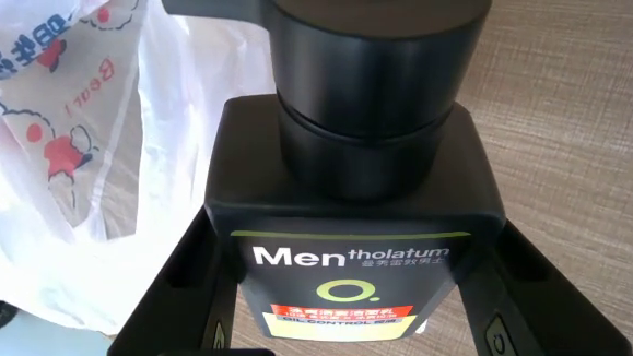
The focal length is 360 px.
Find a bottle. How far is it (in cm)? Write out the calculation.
Pixel: (352, 203)
Edges: (209, 174), (485, 156)
Apparent span = sqrt((485 - 209)^2 + (174 - 156)^2) = 277 px
True span: about 6.6 cm
Distance from the camera = focal length * true span / apparent span = 360 * 6.6 / 277 = 8.6 cm
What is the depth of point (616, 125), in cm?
21.1
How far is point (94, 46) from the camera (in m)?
0.32
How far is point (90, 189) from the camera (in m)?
0.32
